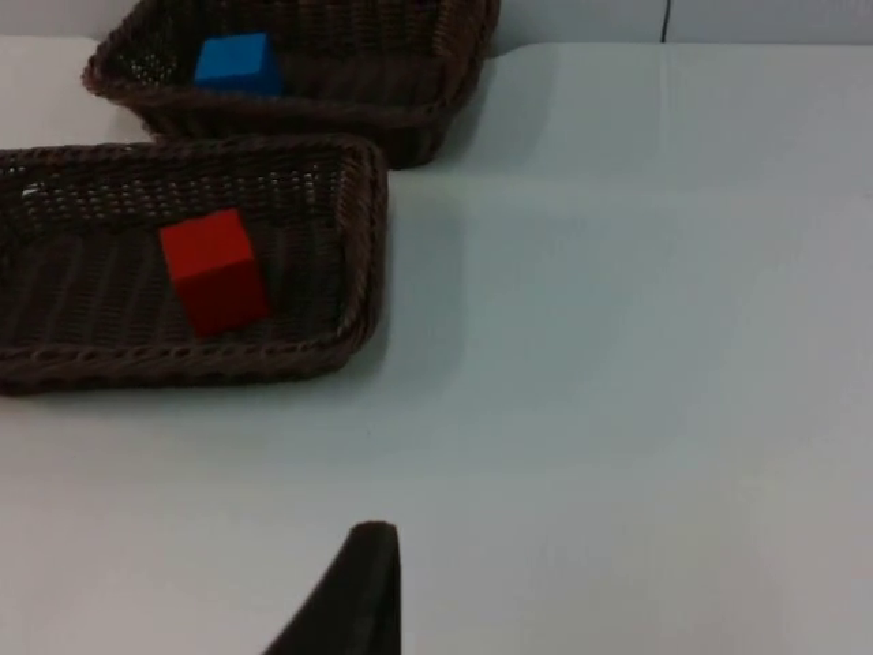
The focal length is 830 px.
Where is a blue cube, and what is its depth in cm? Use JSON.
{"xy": [240, 62], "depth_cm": 61.4}
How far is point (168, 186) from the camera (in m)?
0.57
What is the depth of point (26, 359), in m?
0.45
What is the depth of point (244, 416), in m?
0.48
